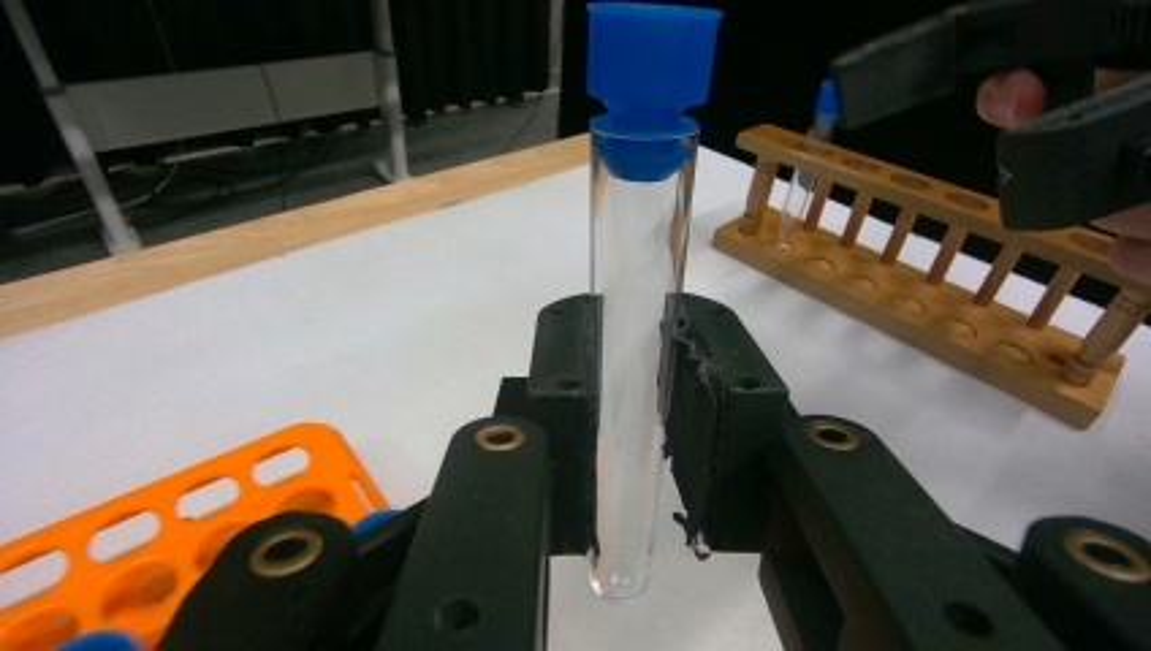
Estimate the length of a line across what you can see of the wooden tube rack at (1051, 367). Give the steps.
Actual span ~ 8.9 cm
Edges: (890, 334), (962, 191)
Span in the image = sqrt((962 - 890)**2 + (334 - 191)**2) = 160 px
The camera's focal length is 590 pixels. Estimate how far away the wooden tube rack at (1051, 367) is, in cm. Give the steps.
Depth = focal length * actual span / span in the image = 590 * 8.9 / 160 = 32.8 cm
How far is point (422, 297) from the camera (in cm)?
35.8
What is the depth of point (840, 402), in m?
0.309
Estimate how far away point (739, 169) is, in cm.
55.2
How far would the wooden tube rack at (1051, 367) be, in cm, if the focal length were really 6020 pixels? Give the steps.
Depth = focal length * actual span / span in the image = 6020 * 8.9 / 160 = 334.9 cm
